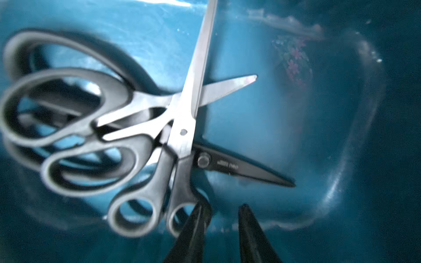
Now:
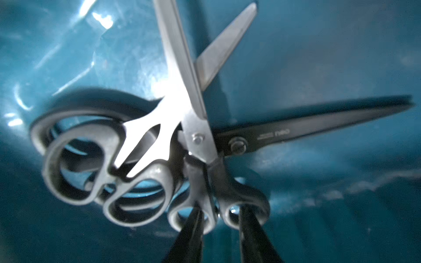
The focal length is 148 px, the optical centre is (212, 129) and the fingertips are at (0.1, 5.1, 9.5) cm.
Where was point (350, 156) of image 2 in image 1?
[259, 201]
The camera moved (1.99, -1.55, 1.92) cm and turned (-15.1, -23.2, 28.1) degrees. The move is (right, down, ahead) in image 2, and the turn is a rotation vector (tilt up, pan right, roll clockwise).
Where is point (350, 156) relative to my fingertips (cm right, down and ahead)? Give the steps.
Same point in image 1: (259, 201)
Lens distortion: small, but non-square pixels can throw off triangulation
Depth by eye ~ 8.2 cm
Right of the camera = (x - centre x) * depth / focal length = (350 - 212) * 8.2 / 148 = 7.6 cm
Down from the camera = (y - centre y) * depth / focal length = (156 - 129) * 8.2 / 148 = 1.5 cm
Offset = (right, down, depth) - fingertips = (7.6, 1.5, 8.2) - (0.1, 5.1, 9.5) = (7.5, -3.6, -1.3) cm
Is that point where the fingertips would close? no
